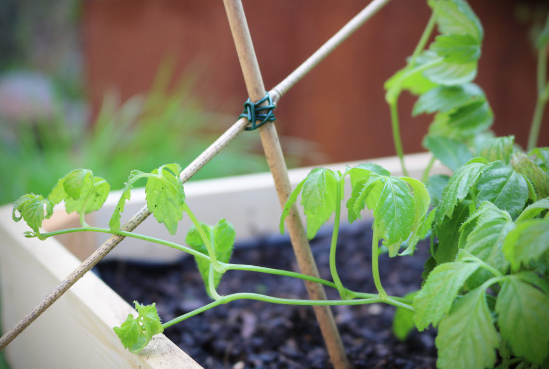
For a two-finger grasp, how wide is the serrated leaf at pixel <394, 212>?
1. 6.9 centimetres
2. 3.8 centimetres
3. 2.2 centimetres
Answer:
3.
how big is the leaf cluster at pixel <369, 193> lengthwise
1. 7.3 centimetres
2. 4.0 centimetres
Answer:
1.
Before I go further, how long is the green stem at pixel <207, 259>?
1. 30.6 centimetres
2. 21.2 centimetres
Answer:
2.
Determine the physical width of the green garden wire tie.
1. 5.1 centimetres
2. 1.1 centimetres
3. 2.4 centimetres
4. 0.5 centimetres
Answer:
3.
How much distance separates the camera from the green stem at pixel <207, 259>?
1. 36.1 centimetres
2. 53.5 centimetres
Answer:
1.
